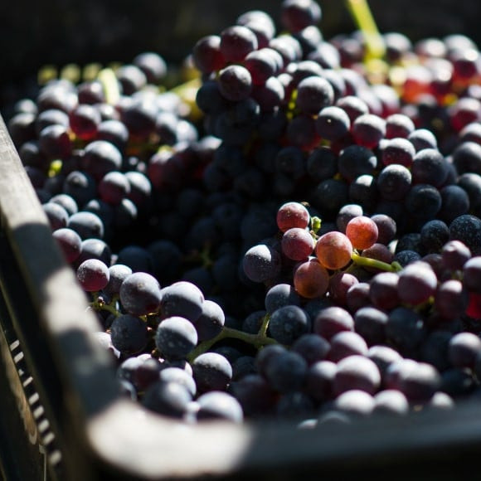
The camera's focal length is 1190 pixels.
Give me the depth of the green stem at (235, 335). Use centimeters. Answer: Around 43.5 centimeters.
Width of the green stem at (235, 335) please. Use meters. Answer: Close to 0.004 meters.
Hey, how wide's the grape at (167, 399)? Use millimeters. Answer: The grape at (167, 399): about 15 millimeters.
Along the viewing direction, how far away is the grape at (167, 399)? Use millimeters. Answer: 369 millimeters.
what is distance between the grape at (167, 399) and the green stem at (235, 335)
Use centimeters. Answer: Estimated: 6.9 centimeters.
